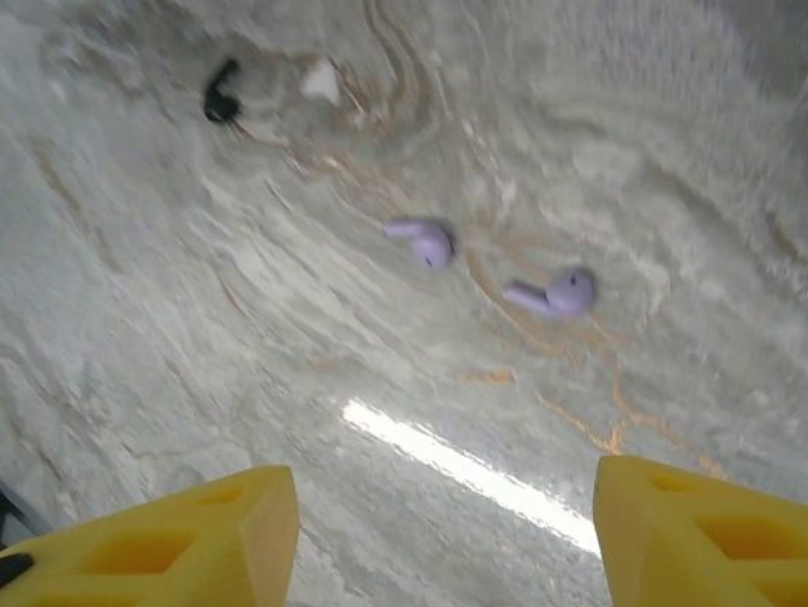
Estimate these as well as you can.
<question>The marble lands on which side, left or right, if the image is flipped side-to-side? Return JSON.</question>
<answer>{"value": "left"}</answer>
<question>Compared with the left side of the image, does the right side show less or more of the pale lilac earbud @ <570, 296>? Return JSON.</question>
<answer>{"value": "more"}</answer>
